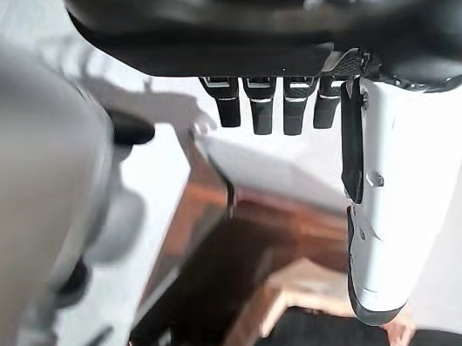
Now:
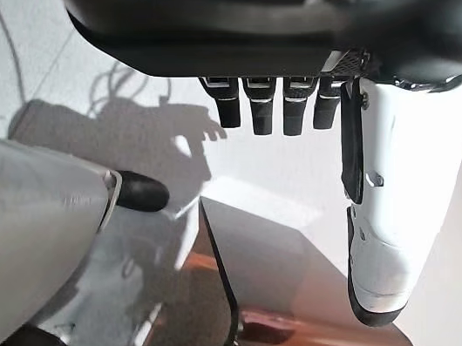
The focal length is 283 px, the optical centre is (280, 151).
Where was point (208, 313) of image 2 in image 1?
[211, 239]
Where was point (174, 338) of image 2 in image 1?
[182, 262]
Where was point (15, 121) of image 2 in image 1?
out of view
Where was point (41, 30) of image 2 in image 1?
out of view
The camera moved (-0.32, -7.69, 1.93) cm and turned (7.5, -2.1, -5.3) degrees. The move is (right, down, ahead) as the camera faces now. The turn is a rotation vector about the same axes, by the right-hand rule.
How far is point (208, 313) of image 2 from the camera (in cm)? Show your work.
Match in image 1: (211, 239)
Lens distortion: small
Corrected for the turn = (211, 239) rotated by (-7.5, 2.1, 5.3) degrees = (209, 274)
Disparity in y = 274 - 313 = -39 px
Pixels from centre = 274 - 151 = 123 px
Depth = (focal length * move down - pixels from centre * move ahead) / disparity = (283 * (-7.69) - 123 * 1.93) / (-39) = (-2176.27 - 237.39) / (-39) = -2413.66 / (-39) = 61.9 cm
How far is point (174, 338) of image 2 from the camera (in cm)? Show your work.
Match in image 1: (182, 262)
Lens distortion: small
Corrected for the turn = (182, 262) rotated by (-7.5, 2.1, 5.3) degrees = (176, 296)
Disparity in y = 296 - 338 = -42 px
Pixels from centre = 296 - 151 = 145 px
Depth = (focal length * move down - pixels from centre * move ahead) / disparity = (283 * (-7.69) - 145 * 1.93) / (-42) = (-2176.27 - 279.85) / (-42) = -2456.12 / (-42) = 58.5 cm
